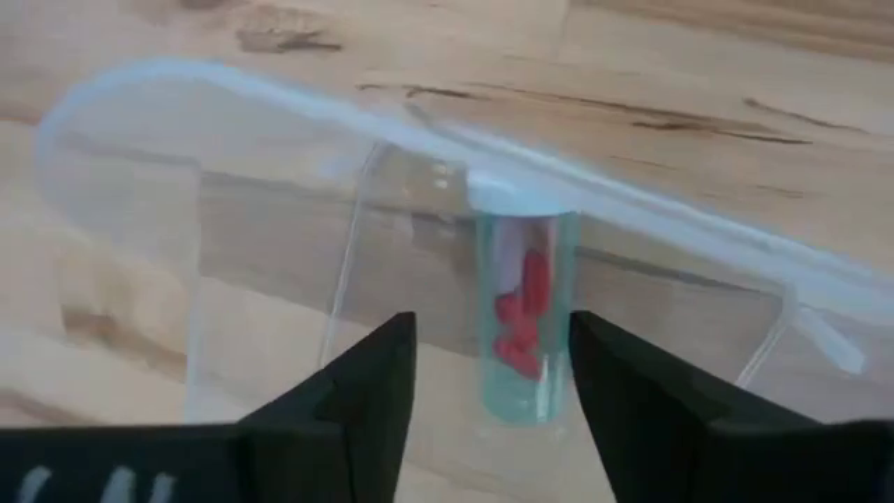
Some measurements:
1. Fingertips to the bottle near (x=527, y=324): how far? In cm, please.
1.6
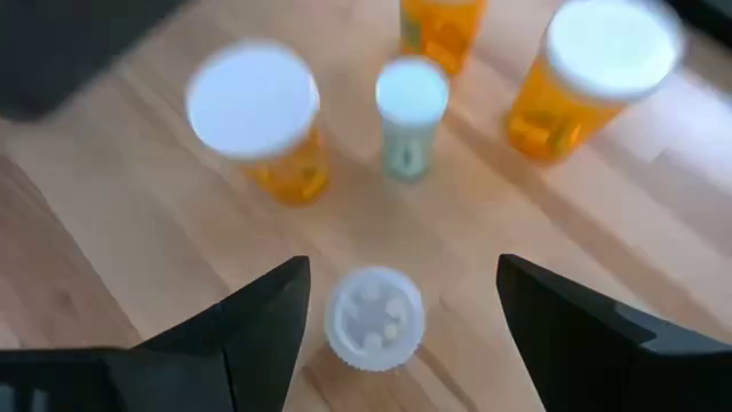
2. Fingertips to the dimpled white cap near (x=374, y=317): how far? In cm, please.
1.8
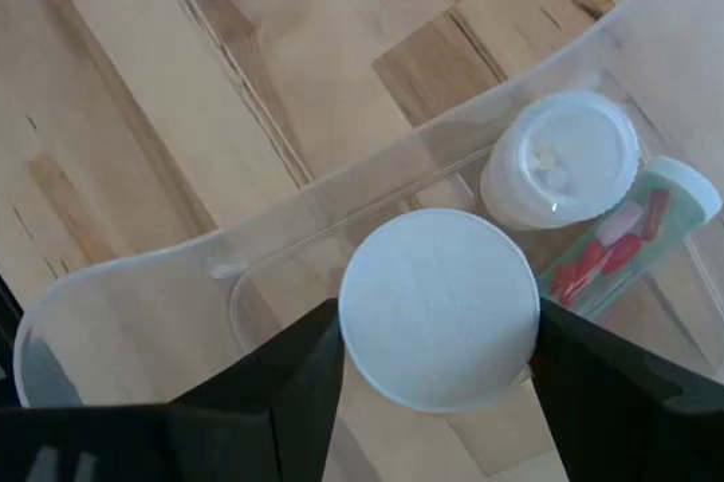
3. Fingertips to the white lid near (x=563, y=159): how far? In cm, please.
4.7
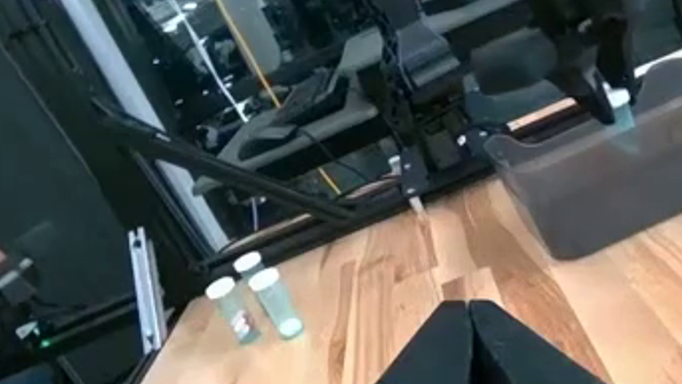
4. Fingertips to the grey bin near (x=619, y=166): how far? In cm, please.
38.6
